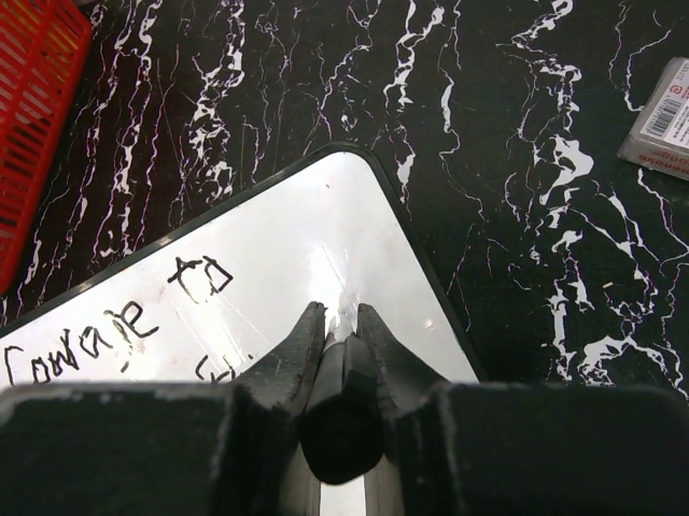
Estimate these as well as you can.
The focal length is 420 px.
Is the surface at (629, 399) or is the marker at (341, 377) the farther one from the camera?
The marker at (341, 377), by depth.
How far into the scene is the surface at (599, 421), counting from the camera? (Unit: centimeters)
The surface at (599, 421) sits about 3.2 cm away.
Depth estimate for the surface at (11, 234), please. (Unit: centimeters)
46.3 cm.
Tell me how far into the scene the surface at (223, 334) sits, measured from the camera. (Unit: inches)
I'd say 9.2 in.
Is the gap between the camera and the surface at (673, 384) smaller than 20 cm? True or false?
False
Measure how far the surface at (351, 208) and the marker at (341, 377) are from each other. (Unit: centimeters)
Just about 13.0 cm.
